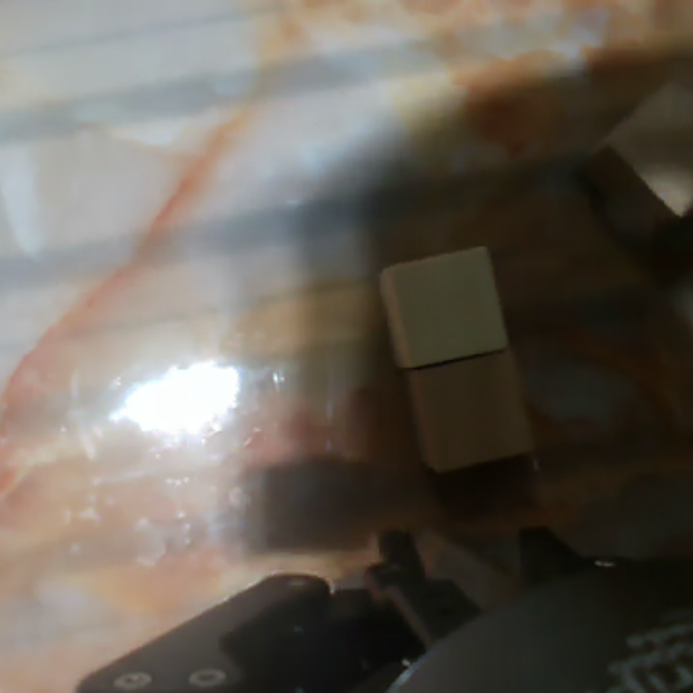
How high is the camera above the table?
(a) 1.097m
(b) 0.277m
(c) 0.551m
b
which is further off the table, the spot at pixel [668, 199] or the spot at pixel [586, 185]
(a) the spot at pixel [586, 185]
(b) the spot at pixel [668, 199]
b
